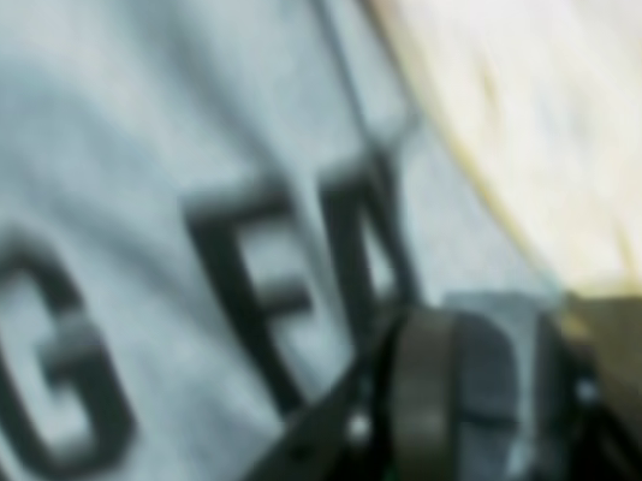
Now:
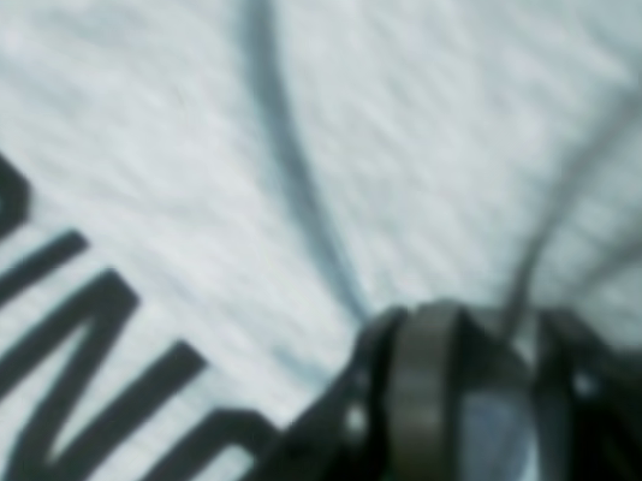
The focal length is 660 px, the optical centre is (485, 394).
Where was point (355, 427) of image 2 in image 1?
on the gripper
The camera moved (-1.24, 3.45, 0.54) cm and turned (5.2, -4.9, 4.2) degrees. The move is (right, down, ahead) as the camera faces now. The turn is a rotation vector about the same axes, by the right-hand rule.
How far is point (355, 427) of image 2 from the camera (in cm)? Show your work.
Same point in image 1: it moves with the camera, so can't triangulate
Estimated depth ≈ 9.0 cm
